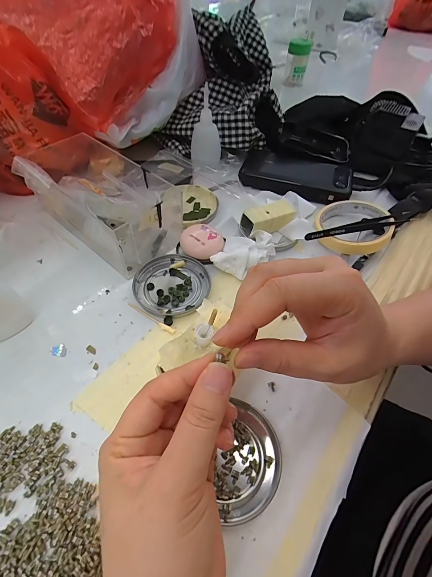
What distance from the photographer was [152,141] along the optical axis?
490 millimetres

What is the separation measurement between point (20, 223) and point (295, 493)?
1.333 feet

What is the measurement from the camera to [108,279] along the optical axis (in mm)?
319

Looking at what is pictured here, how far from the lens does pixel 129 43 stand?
1.084 ft

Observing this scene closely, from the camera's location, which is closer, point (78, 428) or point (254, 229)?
point (78, 428)

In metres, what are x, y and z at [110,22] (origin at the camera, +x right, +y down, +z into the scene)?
(-0.115, -0.289, 0.320)

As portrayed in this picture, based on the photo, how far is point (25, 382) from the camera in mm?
250

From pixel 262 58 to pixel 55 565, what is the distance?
648mm

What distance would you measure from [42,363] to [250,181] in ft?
1.118

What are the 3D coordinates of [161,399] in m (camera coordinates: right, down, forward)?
(-0.030, 0.060, 0.161)

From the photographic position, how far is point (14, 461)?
0.211 meters

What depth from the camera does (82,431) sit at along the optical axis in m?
0.229

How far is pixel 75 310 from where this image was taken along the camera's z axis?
29.4cm

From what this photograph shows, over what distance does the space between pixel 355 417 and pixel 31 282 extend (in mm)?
337

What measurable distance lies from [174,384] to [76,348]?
0.152m

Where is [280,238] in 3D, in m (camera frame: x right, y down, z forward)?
(0.081, -0.063, 0.373)

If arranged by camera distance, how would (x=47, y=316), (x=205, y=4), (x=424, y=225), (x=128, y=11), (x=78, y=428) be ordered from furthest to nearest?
(x=205, y=4) > (x=424, y=225) > (x=128, y=11) > (x=47, y=316) > (x=78, y=428)

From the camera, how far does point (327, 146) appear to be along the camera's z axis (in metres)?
0.471

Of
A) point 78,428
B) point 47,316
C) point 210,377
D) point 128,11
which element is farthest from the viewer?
point 128,11

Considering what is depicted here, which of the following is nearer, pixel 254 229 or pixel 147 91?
pixel 254 229

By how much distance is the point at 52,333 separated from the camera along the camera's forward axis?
0.278m

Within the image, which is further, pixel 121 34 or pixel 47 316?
pixel 121 34

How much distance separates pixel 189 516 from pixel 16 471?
15.9 centimetres
